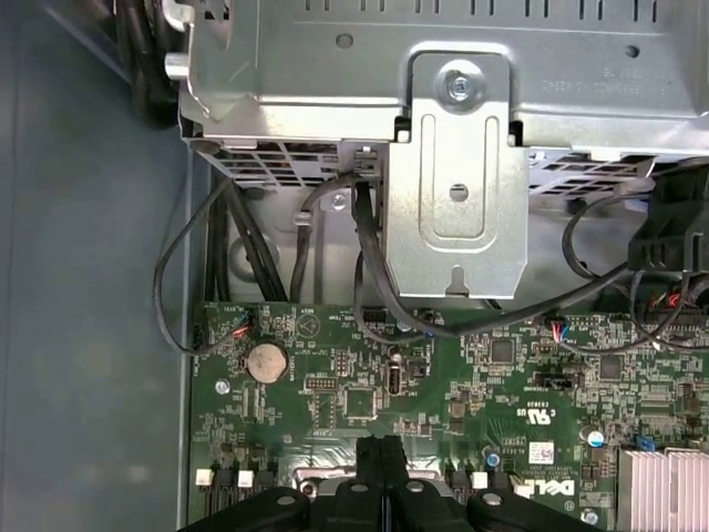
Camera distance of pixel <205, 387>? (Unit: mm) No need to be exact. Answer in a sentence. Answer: The estimated depth of pixel <205, 387> from the camera is 230 millimeters.
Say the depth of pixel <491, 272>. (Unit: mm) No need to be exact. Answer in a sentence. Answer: The z-distance from the camera to pixel <491, 272> is 149 millimeters.
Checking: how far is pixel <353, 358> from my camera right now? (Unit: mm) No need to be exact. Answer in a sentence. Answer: Pixel <353, 358> is at a depth of 231 millimeters.
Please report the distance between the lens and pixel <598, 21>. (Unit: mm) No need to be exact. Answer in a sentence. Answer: From the viewpoint of this photo, pixel <598, 21> is 150 millimeters away.
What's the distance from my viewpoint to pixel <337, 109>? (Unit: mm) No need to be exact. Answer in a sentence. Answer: The camera sees pixel <337, 109> at a depth of 152 millimeters.
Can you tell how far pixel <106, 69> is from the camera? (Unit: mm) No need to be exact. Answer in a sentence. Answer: The camera is separated from pixel <106, 69> by 152 millimeters.
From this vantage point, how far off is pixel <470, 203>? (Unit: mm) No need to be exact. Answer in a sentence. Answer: Measured from the camera, pixel <470, 203> is 150 millimeters away.
